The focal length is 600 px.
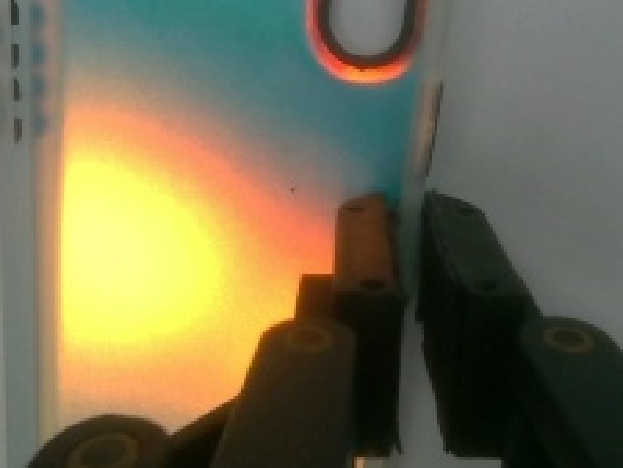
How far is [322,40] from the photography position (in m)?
0.101

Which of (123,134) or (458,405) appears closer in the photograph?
(458,405)

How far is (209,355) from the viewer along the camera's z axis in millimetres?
124

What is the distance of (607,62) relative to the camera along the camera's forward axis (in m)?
0.095

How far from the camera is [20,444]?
0.139 metres

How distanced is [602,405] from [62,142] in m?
0.100

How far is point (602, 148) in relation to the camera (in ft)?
0.325

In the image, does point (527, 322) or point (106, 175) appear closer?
point (527, 322)

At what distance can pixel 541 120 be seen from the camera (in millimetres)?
99

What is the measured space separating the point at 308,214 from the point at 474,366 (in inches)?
1.97

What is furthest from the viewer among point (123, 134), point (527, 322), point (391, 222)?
point (123, 134)

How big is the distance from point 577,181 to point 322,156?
0.147 feet

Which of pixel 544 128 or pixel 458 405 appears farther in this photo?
pixel 544 128

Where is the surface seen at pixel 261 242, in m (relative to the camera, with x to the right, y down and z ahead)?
(-0.009, 0.001, 0.114)

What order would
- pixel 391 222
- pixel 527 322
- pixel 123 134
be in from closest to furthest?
pixel 527 322
pixel 391 222
pixel 123 134

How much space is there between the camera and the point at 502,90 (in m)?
0.099

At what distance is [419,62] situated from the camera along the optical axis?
100mm

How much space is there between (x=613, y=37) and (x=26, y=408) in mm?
137

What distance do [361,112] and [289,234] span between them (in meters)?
0.026

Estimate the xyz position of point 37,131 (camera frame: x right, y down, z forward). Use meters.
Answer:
(-0.051, -0.019, 0.115)

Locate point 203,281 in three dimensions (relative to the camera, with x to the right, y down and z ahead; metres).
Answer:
(-0.021, 0.009, 0.119)

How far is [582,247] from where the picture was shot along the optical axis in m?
0.105

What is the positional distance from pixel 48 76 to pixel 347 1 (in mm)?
56
